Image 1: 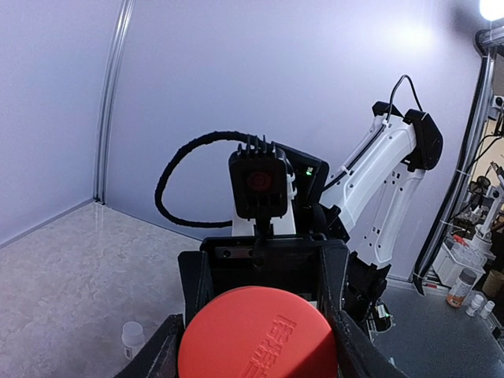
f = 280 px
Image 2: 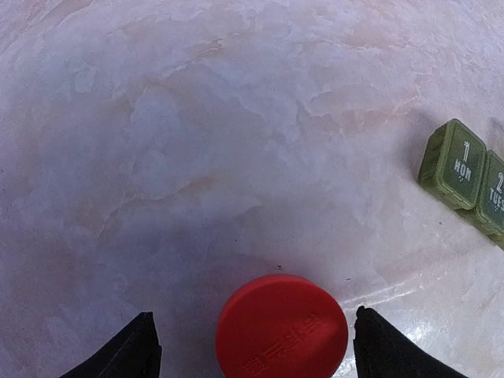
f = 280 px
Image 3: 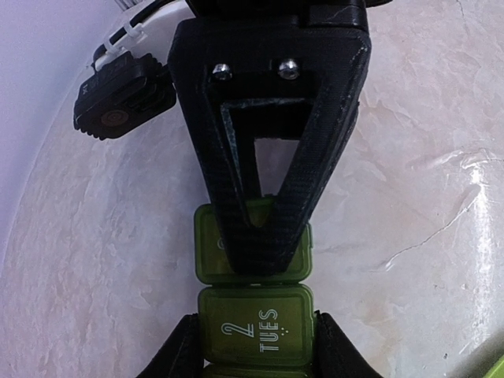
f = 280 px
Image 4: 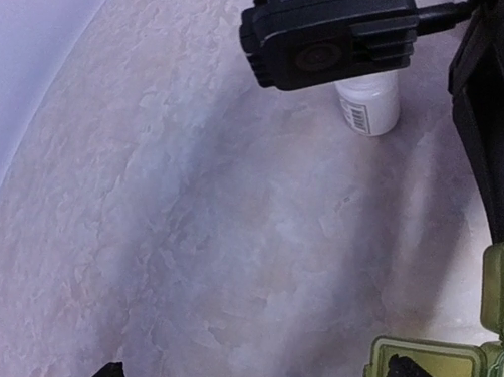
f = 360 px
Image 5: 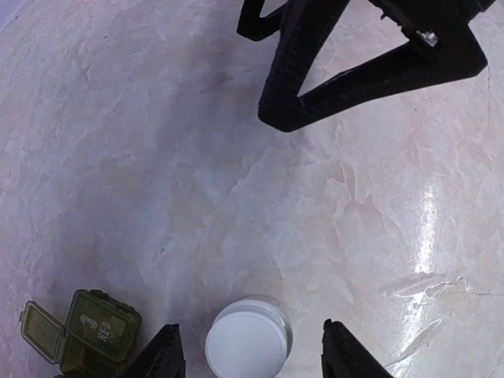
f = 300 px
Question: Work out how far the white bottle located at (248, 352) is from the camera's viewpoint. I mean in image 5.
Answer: Close to 8.9 cm.

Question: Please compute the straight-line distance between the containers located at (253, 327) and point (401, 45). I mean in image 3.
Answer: I get 22.9 cm.

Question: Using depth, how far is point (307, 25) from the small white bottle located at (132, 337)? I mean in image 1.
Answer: Approximately 72.7 cm.

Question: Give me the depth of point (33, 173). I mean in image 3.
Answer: Maybe 35.8 cm.

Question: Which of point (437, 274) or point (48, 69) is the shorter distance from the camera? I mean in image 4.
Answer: That would be point (437, 274).

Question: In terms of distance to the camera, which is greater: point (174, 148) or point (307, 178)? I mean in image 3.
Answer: That's point (174, 148).

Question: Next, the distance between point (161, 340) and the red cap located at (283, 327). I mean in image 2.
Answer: Best guess: 5.6 cm.

